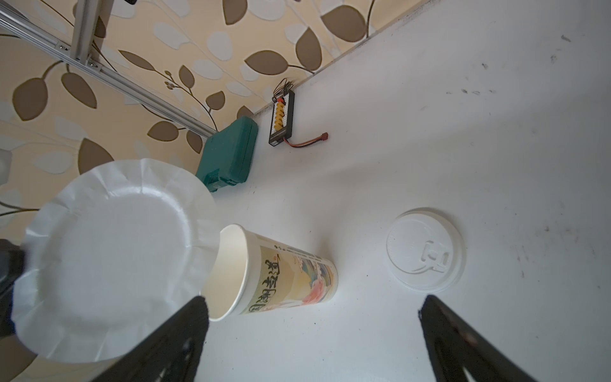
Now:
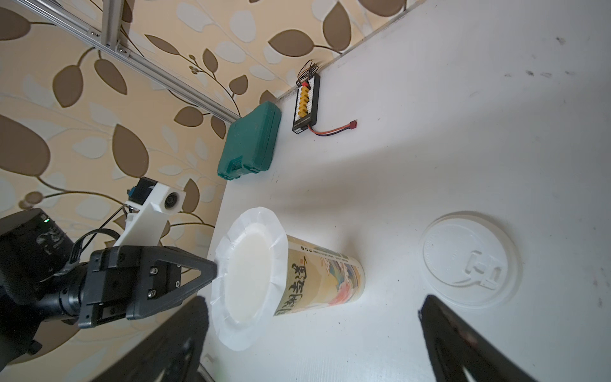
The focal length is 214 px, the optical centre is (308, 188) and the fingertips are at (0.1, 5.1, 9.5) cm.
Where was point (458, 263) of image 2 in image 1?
[415, 252]
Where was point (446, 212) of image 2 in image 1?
[406, 210]
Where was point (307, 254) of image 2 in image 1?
[280, 252]
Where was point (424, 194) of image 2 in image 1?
[387, 195]
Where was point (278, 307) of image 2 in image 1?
[251, 302]
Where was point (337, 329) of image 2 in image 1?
[313, 330]
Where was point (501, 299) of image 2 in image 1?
[451, 280]
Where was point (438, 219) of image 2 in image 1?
[399, 216]
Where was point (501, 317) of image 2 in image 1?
[452, 296]
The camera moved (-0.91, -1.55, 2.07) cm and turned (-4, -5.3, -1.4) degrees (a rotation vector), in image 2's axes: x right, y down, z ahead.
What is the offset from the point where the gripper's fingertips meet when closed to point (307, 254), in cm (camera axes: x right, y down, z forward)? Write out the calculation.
Match in image 1: (280, 252)
Lens distortion: small
Corrected for the turn = (280, 252) rotated by (4, 5.3, 1.4) degrees = (299, 235)
Disparity in y = 235 - 254 = -19 px
Pixels from centre = 235 - 188 = 47 px
Depth = (focal length * move down - pixels from centre * move ahead) / disparity = (214 * (-1.55) - 47 * 2.07) / (-19) = (-331.7 - 97.29) / (-19) = -428.99 / (-19) = 22.6 cm
Right of the camera ~ -0.1 cm
Down from the camera ~ 6.5 cm
From the fingertips = (right, down, depth) - fingertips = (-0.1, 6.5, 22.6) - (0.1, 5.1, 9.5) = (-0.2, 1.4, 13.1) cm
Is that point where the fingertips would close? no
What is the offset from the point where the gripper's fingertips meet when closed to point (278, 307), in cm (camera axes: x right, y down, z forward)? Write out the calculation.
Match in image 1: (251, 302)
Lens distortion: small
Corrected for the turn = (251, 302) rotated by (4, 5.3, 1.4) degrees = (271, 280)
Disparity in y = 280 - 307 = -27 px
Pixels from centre = 280 - 188 = 92 px
Depth = (focal length * move down - pixels from centre * move ahead) / disparity = (214 * (-1.55) - 92 * 2.07) / (-27) = (-331.7 - 190.44) / (-27) = -522.14 / (-27) = 19.3 cm
Right of the camera ~ -2.7 cm
Down from the camera ~ 10.0 cm
From the fingertips = (right, down, depth) - fingertips = (-2.7, 10.0, 19.3) - (0.1, 5.1, 9.5) = (-2.8, 4.9, 9.8) cm
Is that point where the fingertips would close? no
